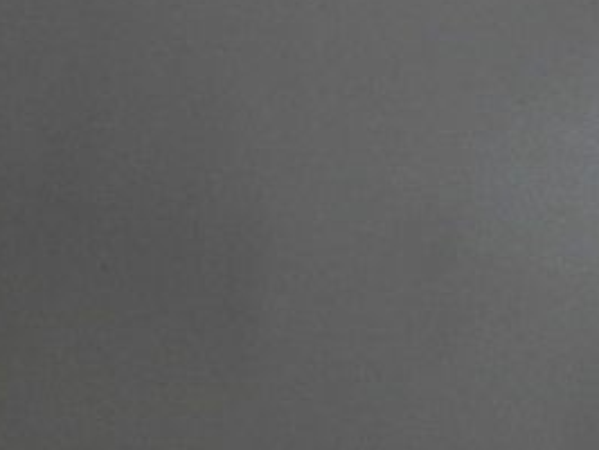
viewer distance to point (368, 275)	28.9 cm
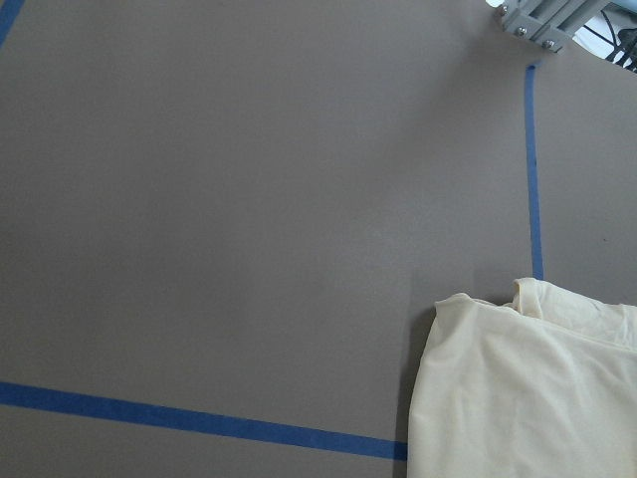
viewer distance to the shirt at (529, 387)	29.0 cm
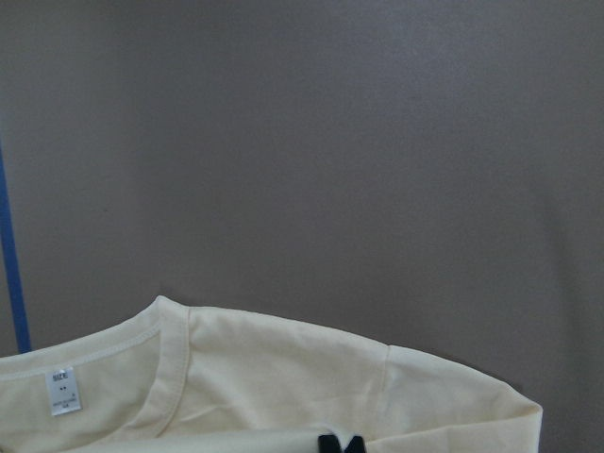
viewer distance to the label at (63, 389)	27.1 cm
